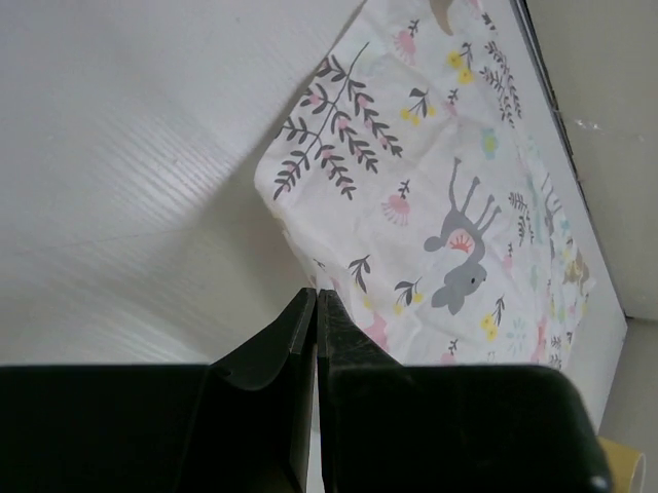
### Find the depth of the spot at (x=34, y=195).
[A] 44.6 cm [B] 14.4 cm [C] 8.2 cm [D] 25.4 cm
B

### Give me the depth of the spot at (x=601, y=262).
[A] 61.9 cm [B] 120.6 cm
A

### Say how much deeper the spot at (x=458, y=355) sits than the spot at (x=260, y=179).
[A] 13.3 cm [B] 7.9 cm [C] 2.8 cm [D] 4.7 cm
A

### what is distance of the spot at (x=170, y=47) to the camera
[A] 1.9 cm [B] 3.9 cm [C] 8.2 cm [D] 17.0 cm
D

